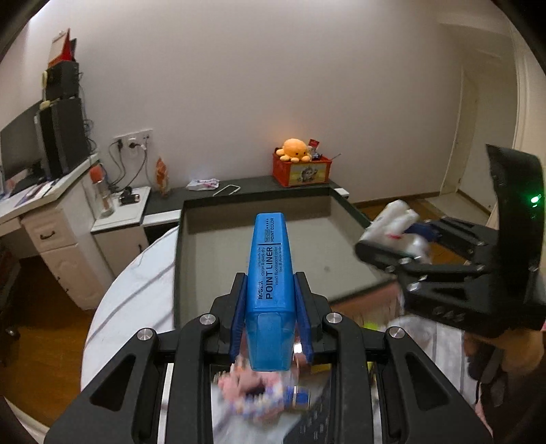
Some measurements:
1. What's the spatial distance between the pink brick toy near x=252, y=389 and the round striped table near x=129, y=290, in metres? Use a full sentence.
The vector from the pink brick toy near x=252, y=389 to the round striped table near x=129, y=290 has a length of 0.213 metres.
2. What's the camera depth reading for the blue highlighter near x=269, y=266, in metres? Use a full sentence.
From where the picture was taken, the blue highlighter near x=269, y=266 is about 0.115 metres away.
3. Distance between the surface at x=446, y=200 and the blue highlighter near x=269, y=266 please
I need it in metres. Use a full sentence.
A string stretched from the surface at x=446, y=200 to the blue highlighter near x=269, y=266 would measure 3.482 metres.
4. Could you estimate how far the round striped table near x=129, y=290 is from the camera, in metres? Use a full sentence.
The round striped table near x=129, y=290 lies at roughly 0.238 metres from the camera.
